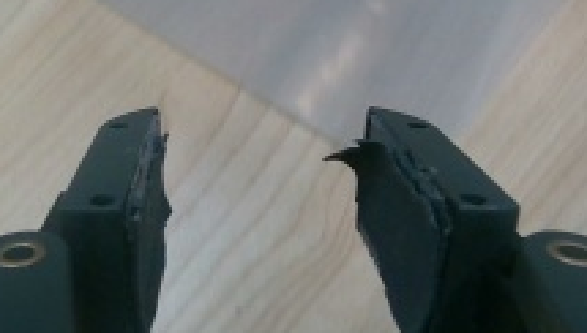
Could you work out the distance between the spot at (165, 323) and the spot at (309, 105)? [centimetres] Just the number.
8.2
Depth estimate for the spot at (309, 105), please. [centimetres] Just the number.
19.4
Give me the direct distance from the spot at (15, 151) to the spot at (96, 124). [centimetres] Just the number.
3.0
